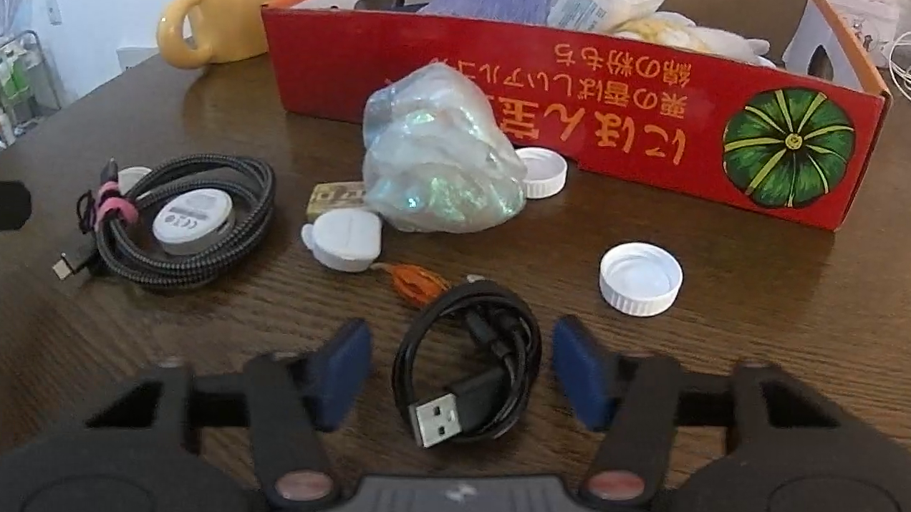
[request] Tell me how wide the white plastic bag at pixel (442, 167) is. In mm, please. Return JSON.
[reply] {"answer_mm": 56}
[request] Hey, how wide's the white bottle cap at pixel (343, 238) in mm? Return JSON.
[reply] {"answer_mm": 31}
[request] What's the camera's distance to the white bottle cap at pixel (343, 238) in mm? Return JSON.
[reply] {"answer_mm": 202}
